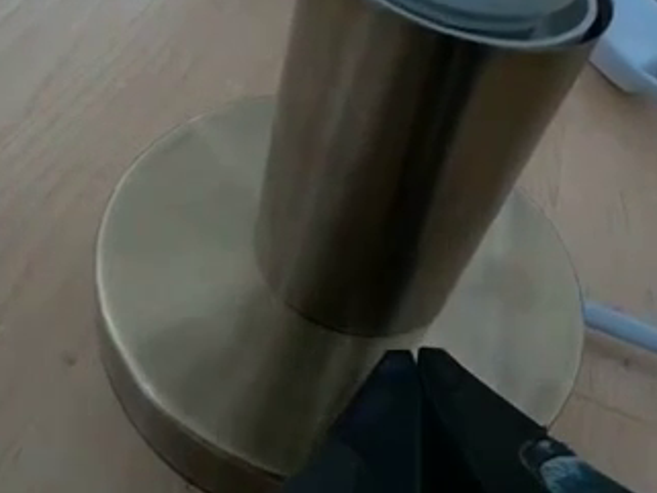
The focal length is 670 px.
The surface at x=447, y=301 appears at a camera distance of 0.119 m.
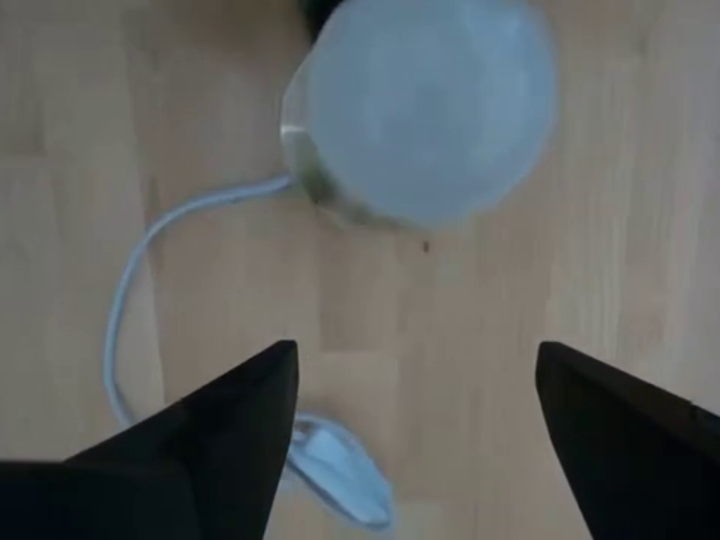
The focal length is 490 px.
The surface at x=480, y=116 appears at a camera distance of 0.113 m.
